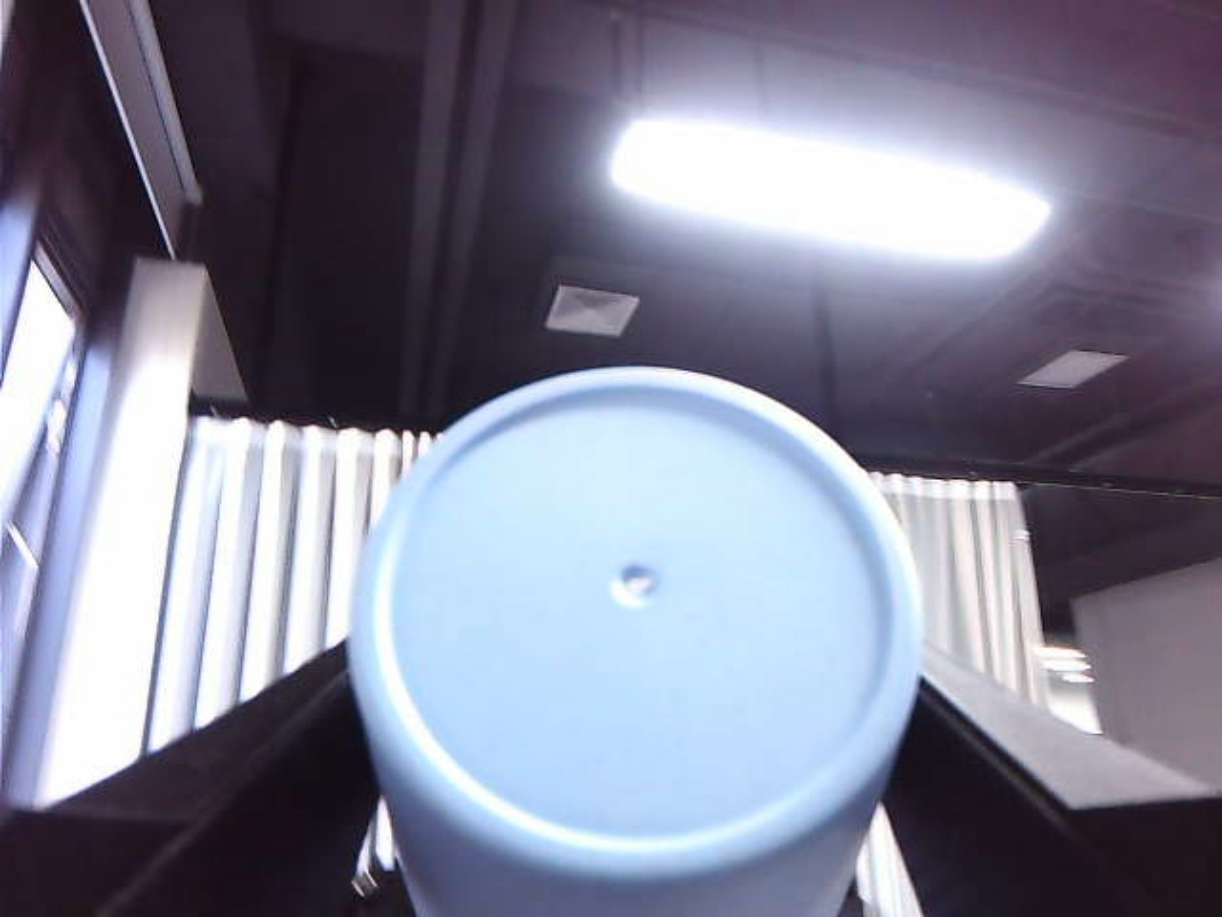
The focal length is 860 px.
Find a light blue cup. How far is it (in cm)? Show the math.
Location: (632, 614)
Edge pixels: (350, 642), (921, 642)
Apparent size = 921 − 350 = 571 px
True size ≈ 5.9 cm
Distance from the camera = focal length × true size / apparent size = 860 × 5.9 / 571 = 8.9 cm
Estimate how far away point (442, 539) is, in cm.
9.5
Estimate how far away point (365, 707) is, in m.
0.085
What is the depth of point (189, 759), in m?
0.086
